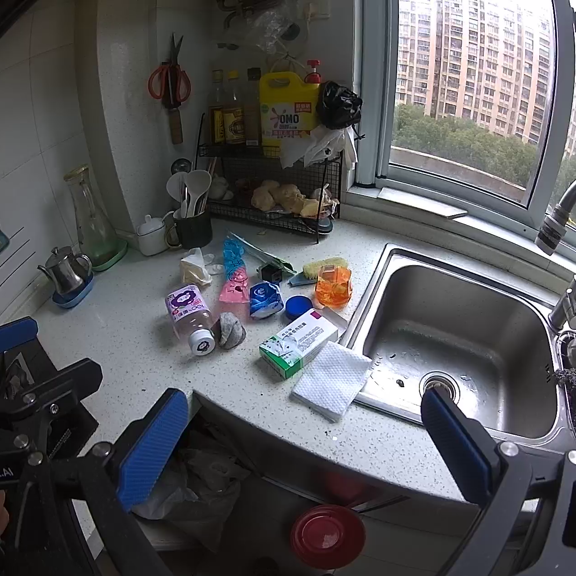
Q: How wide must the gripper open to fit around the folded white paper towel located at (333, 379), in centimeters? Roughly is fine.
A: Roughly 8 centimeters.
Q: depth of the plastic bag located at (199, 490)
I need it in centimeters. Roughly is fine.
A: Estimated at 71 centimeters.
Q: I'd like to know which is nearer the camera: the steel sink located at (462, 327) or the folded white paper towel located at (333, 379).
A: The folded white paper towel is closer to the camera.
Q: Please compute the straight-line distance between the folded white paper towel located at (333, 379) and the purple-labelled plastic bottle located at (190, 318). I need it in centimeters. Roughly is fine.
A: Roughly 23 centimeters in a straight line.
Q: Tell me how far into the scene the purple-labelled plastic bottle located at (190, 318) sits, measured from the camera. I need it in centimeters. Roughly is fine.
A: Its depth is about 39 centimeters.
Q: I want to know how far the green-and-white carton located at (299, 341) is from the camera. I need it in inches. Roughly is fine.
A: I'd say 16 inches.
